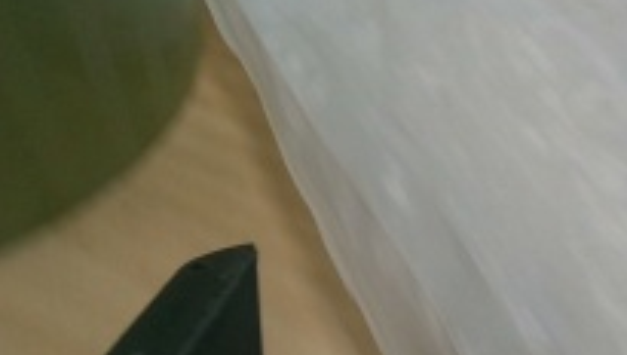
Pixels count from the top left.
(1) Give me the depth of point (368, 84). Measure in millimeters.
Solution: Approximately 204 millimeters.
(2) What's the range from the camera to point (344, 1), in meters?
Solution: Approximately 0.234 meters.
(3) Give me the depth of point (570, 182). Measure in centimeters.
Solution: Approximately 17.2 centimeters.
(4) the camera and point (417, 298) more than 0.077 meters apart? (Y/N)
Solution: Y.
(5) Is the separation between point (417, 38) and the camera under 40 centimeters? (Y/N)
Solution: Y.
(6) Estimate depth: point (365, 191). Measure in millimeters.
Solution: Approximately 176 millimeters.
